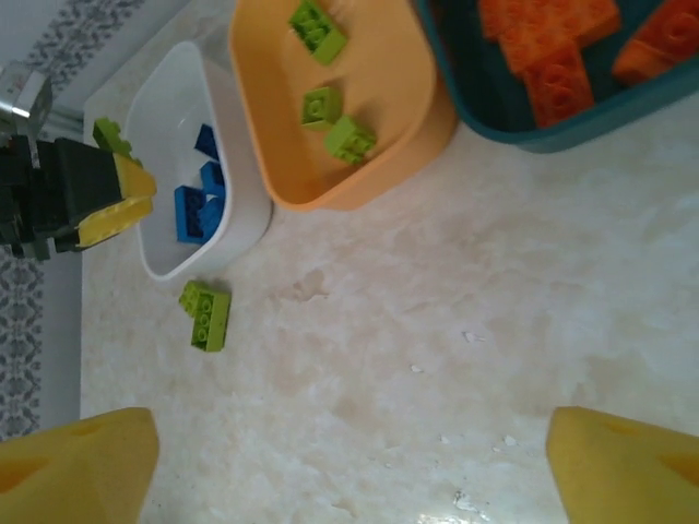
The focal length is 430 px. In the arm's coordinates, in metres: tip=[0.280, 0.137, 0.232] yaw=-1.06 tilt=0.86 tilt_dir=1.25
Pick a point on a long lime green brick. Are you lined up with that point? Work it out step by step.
Long lime green brick: at (317, 30)
Spot straight below the gripper: (570, 361)
Offset right in the picture ~ -0.183 m
Offset up in the picture ~ 0.293 m
Picture right, in the arm's axes = (cos(yaw), sin(yaw)) = (cos(-1.06), sin(-1.06)) = (0.489, -0.872)
Picture up, in the arm's axes = (-sin(yaw), cos(yaw)) = (0.872, 0.489)
Move = offset right * picture right + offset up * picture up = -0.183 * (0.489, -0.872) + 0.293 * (0.872, 0.489) = (0.166, 0.303) m
Target = tip + move = (0.280, 0.137) + (0.166, 0.303) = (0.446, 0.440) m
Distance to move = sqrt(0.166**2 + 0.303**2) = 0.345 m
Lined up (within 0.02 m)? 0.345 >= 0.02, so no
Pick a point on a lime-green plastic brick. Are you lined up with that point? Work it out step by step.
Lime-green plastic brick: at (351, 141)
Spot straight below the gripper: (570, 361)
Offset right in the picture ~ -0.144 m
Offset up in the picture ~ 0.172 m
Picture right, in the arm's axes = (cos(yaw), sin(yaw)) = (cos(-1.06), sin(-1.06)) = (0.489, -0.872)
Picture up, in the arm's axes = (-sin(yaw), cos(yaw)) = (0.872, 0.489)
Move = offset right * picture right + offset up * picture up = -0.144 * (0.489, -0.872) + 0.172 * (0.872, 0.489) = (0.080, 0.210) m
Target = tip + move = (0.280, 0.137) + (0.080, 0.210) = (0.360, 0.347) m
Distance to move = sqrt(0.080**2 + 0.210**2) = 0.225 m
Lined up (within 0.02 m)? 0.225 >= 0.02, so no
